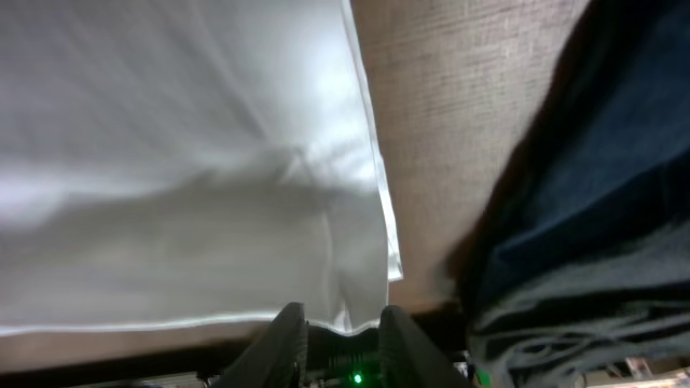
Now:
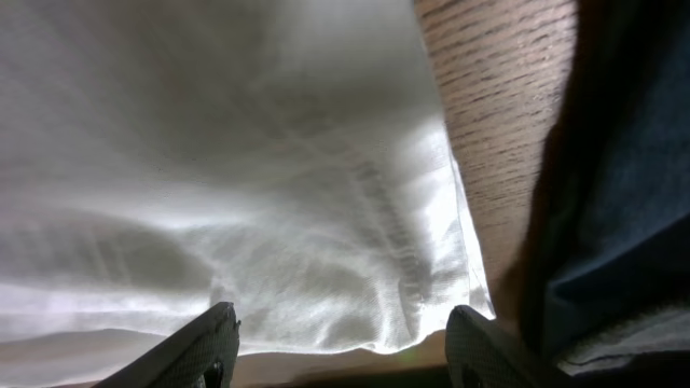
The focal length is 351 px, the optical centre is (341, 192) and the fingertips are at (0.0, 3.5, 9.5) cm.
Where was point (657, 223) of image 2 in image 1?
[572, 211]
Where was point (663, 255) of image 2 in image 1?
[571, 231]
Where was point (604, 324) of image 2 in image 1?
[527, 276]
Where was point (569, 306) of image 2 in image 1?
[505, 265]
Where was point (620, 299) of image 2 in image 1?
[540, 259]
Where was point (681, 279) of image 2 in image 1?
[578, 246]
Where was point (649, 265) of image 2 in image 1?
[562, 237]
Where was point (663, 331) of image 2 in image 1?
[561, 281]
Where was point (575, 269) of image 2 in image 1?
[514, 239]
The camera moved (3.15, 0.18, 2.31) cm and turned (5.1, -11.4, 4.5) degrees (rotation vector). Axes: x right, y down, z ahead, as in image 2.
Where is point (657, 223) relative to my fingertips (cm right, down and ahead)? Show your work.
Match in image 1: (572, 211)
Lens distortion: small
With the camera's turn undone = (572, 211) rotated by (-5.1, 11.4, -4.5) degrees = (694, 224)
Parallax in x = 694 − 657 = 37 px
Pixels from centre = 694 − 341 = 353 px
Depth = (focal length × move right − pixels from centre × move ahead) / parallax = (351 × 3.15 − 353 × 2.31) / 37 = (1105.65 − 815.43) / 37 = 290.22 / 37 = 7.8 cm
Right of the camera = (x − centre x) × depth / focal length = (657 − 341) × 7.8 / 351 = 7.0 cm
Down from the camera = (y − centre y) × depth / focal length = (223 − 192) × 7.8 / 351 = 0.7 cm
Offset = (right, down, depth) − fingertips = (7.0, 0.7, 7.8) − (0.0, 3.5, 9.5) = (7.0, -2.8, -1.7) cm
Would the fingertips close on that exact spot? no
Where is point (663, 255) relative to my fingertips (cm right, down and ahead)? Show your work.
Match in image 1: (571, 231)
Lens distortion: small
With the camera's turn undone = (571, 231) rotated by (-5.1, 11.4, -4.5) degrees = (696, 248)
Parallax in x = 696 − 663 = 33 px
Pixels from centre = 696 − 341 = 355 px
Depth = (focal length × move right − pixels from centre × move ahead) / parallax = (351 × 3.15 − 355 × 2.31) / 33 = (1105.65 − 820.05) / 33 = 285.6 / 33 = 8.7 cm
Right of the camera = (x − centre x) × depth / focal length = (663 − 341) × 8.7 / 351 = 8.0 cm
Down from the camera = (y − centre y) × depth / focal length = (255 − 192) × 8.7 / 351 = 1.6 cm
Offset = (right, down, depth) − fingertips = (8.0, 1.6, 8.7) − (0.0, 3.5, 9.5) = (8.0, -1.9, -0.8) cm
Would the fingertips close on that exact spot? no
